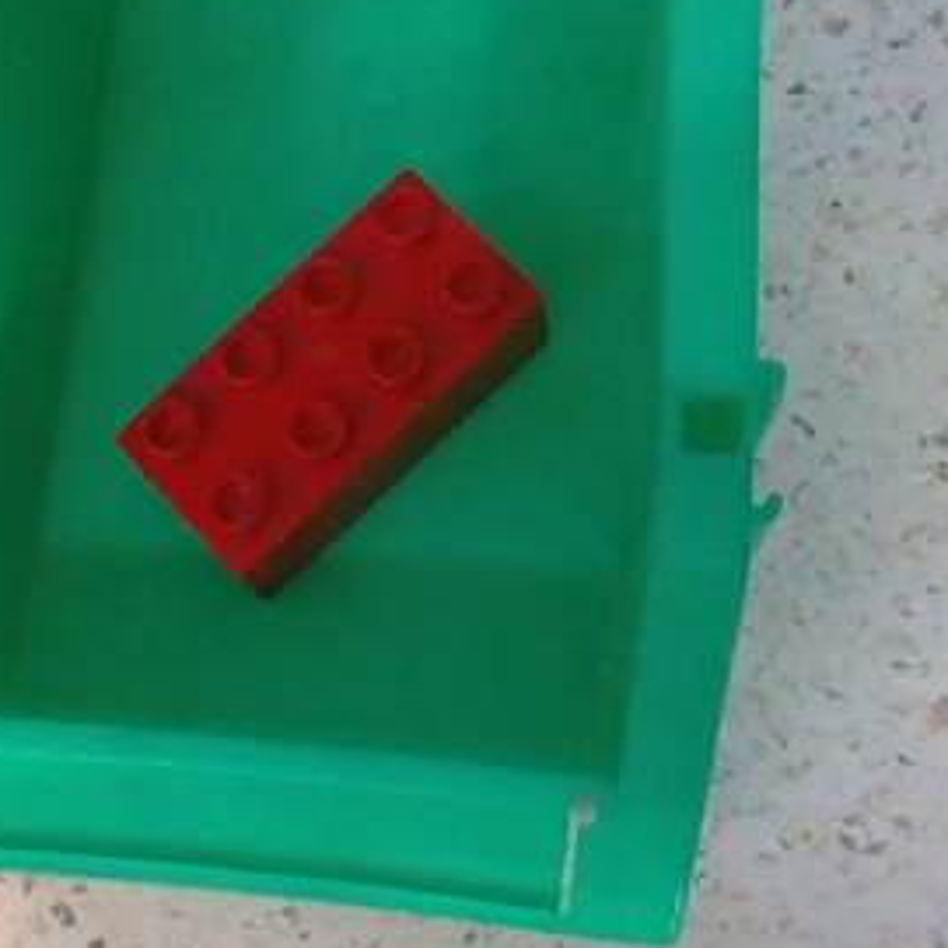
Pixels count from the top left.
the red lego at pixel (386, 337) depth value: 0.209 meters
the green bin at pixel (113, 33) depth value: 0.248 meters
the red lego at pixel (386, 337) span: 0.063 meters
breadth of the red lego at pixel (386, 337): 0.034 meters
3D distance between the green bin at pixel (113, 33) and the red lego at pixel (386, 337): 0.090 meters
